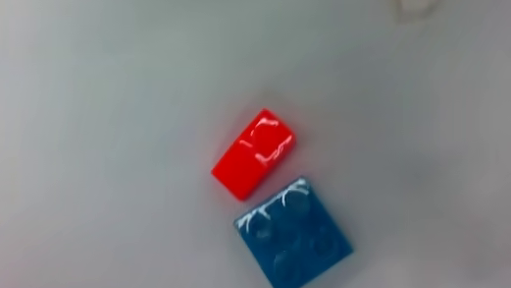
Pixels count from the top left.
[request] how wide would u say the red block @ (254, 152) is
[reply] The red block @ (254, 152): about 1.6 cm.
[request] What would the red block @ (254, 152) measure tip to tip?
[reply] Somewhere around 3.1 cm.
[request] Please give distance of the blue block @ (294, 239) from the red block @ (254, 152).
[reply] About 3.3 cm, straight-line.
